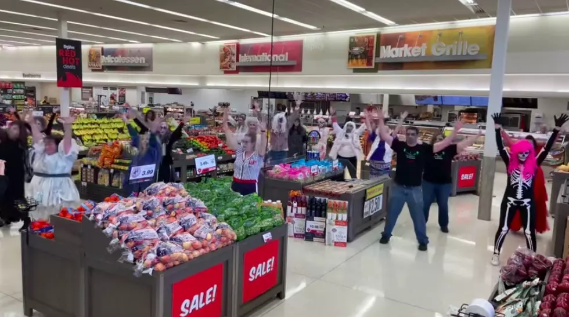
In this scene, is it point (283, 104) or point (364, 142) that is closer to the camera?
point (364, 142)

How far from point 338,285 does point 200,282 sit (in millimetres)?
2025

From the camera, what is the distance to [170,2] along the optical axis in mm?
10930

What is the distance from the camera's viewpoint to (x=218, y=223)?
373 cm

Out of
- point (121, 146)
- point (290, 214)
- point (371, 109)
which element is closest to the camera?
point (290, 214)

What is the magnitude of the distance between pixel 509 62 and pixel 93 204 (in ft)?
38.2

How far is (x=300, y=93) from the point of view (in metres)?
16.4

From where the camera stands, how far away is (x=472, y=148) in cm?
1239

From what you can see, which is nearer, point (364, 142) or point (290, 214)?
point (290, 214)

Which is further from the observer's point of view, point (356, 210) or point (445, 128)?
point (445, 128)

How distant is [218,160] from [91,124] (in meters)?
4.27

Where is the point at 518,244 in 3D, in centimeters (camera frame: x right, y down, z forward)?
(349, 128, 664)

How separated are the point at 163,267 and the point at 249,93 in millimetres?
16147

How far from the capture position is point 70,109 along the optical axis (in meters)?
17.1

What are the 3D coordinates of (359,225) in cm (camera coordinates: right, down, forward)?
(115, 103, 681)

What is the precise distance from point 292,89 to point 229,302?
13.3 metres

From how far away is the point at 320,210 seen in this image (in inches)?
251

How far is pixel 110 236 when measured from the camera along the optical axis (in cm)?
321

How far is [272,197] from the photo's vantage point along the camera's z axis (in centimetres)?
712

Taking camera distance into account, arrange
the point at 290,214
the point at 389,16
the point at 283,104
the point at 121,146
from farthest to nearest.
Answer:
the point at 283,104 > the point at 389,16 > the point at 121,146 > the point at 290,214

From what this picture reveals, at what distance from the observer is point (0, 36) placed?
19.1m

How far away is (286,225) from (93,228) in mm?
1834

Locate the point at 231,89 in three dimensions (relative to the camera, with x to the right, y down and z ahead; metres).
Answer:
(-2.18, -2.87, 18.48)
